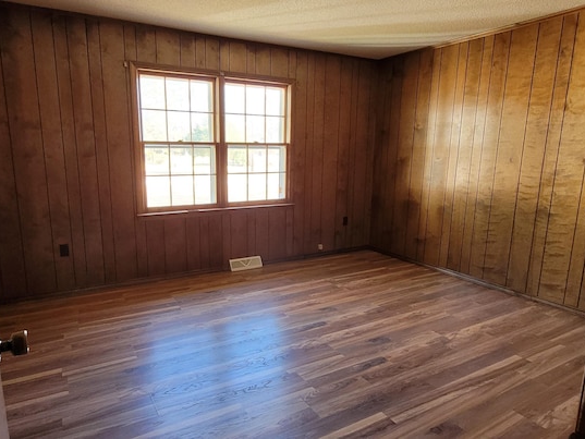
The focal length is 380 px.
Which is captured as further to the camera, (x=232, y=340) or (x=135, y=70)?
(x=135, y=70)

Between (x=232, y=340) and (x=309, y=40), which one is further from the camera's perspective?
(x=309, y=40)

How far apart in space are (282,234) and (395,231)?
4.98 feet

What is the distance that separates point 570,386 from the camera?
89.3 inches

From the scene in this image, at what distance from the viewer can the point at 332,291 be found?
3802 millimetres

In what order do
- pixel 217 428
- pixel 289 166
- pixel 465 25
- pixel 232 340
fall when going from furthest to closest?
pixel 289 166 > pixel 465 25 > pixel 232 340 > pixel 217 428

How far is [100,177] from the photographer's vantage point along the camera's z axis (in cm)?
374

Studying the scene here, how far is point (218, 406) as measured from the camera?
2.09 meters

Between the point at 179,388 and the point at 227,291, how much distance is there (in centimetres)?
156

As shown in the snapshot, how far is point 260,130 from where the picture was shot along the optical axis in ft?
14.7

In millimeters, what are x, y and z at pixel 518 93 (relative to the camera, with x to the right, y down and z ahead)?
(2127, -1192, 3558)

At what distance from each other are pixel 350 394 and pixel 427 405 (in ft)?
1.40

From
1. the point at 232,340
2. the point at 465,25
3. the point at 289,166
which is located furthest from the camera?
the point at 289,166

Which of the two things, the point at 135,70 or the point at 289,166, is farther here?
the point at 289,166

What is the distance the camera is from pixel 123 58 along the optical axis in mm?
3649

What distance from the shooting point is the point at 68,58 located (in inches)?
136

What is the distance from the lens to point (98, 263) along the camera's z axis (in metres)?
3.84

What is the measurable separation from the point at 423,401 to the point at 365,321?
1008mm

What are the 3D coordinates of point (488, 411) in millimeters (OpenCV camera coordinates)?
(1068, 1043, 2059)

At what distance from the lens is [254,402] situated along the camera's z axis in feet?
6.98

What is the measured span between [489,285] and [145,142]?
3807 mm

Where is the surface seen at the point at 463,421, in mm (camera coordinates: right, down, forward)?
(895, 1054, 1982)

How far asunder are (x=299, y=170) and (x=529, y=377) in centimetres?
320
